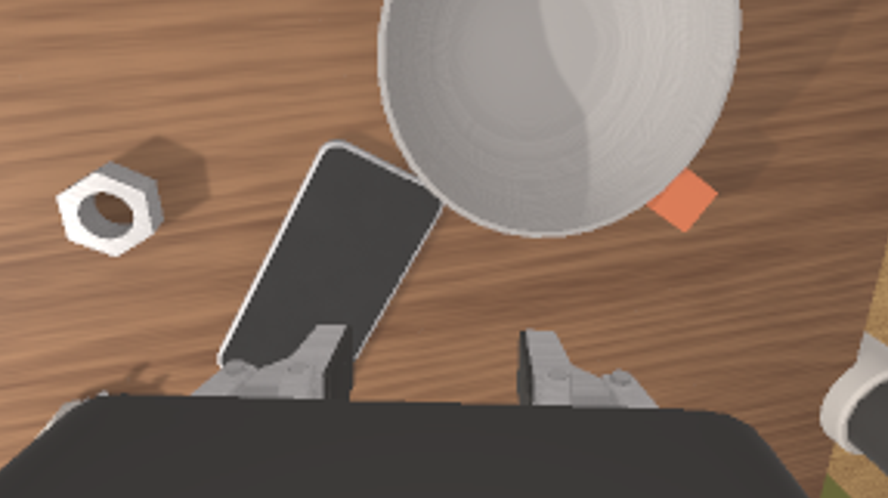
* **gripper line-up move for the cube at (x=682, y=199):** right: 13 centimeters, up: 1 centimeter
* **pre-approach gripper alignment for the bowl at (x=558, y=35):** right: 6 centimeters, up: 10 centimeters
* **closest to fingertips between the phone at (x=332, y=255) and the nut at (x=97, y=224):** the phone
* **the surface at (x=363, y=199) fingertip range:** 17 centimeters
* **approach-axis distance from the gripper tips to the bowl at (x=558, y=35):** 18 centimeters
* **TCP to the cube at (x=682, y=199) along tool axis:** 18 centimeters
